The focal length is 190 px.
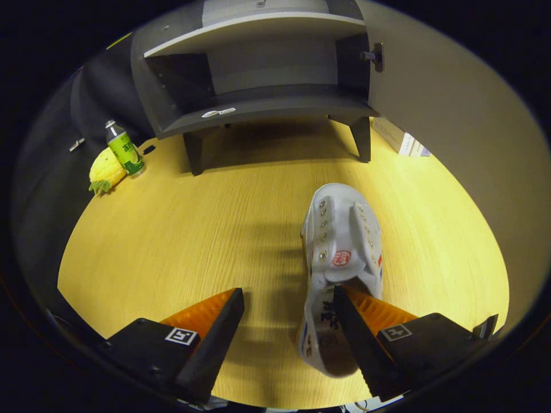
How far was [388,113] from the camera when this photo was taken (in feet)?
0.569

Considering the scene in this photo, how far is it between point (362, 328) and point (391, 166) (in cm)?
33.6

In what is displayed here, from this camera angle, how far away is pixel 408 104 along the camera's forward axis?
5.02 inches

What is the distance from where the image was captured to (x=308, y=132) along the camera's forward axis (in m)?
0.436

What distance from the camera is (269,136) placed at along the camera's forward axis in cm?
44.6

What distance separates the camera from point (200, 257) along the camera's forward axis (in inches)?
8.85

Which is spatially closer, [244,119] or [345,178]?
[244,119]

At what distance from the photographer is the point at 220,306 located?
4.38 inches

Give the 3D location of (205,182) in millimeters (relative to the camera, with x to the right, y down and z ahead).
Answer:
(-136, -55, 347)

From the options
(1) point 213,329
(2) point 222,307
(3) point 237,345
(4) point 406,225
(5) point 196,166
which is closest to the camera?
(1) point 213,329

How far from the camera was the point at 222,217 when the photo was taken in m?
0.271

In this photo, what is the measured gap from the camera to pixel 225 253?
22.5 cm

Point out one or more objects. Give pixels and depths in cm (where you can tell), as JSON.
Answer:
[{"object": "shoe", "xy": [342, 241]}, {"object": "open cabinet", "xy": [260, 106], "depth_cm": 25.2}]

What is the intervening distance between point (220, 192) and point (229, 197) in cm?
2.6

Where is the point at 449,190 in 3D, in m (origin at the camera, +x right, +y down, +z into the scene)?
(0.320, -0.040, 0.237)

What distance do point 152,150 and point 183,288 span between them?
0.590 m

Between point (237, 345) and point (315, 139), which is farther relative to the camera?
point (315, 139)
